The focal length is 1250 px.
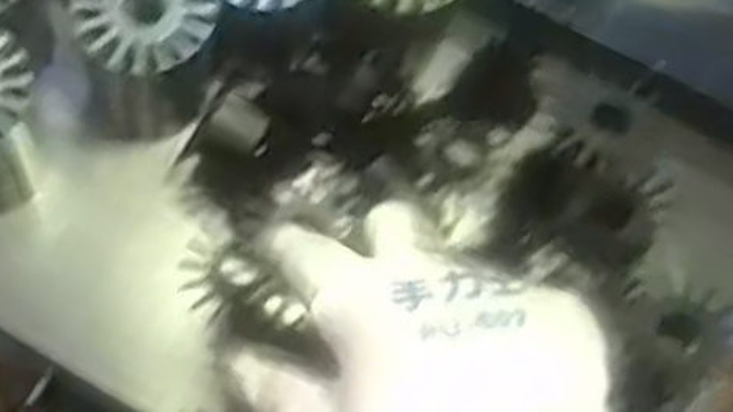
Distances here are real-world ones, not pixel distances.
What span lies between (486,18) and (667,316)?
0.143 meters

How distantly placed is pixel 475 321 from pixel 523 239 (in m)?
0.164

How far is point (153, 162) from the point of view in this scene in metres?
0.525

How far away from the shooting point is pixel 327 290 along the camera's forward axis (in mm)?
382

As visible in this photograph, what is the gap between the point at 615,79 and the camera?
534mm

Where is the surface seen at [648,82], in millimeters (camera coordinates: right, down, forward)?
(112, -50, 529)

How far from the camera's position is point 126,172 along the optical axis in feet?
1.712

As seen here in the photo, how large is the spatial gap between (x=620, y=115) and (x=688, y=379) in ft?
0.351

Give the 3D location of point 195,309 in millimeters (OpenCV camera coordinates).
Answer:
(-69, 42, 508)

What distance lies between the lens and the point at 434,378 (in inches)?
14.05

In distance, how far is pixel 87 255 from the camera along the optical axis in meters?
0.510

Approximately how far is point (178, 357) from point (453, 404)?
0.176 metres

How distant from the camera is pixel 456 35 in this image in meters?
0.552

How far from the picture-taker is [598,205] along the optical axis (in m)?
0.523

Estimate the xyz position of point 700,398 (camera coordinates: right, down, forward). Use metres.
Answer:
(0.124, 0.072, 0.504)

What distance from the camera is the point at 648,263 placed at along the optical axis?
1.728 feet
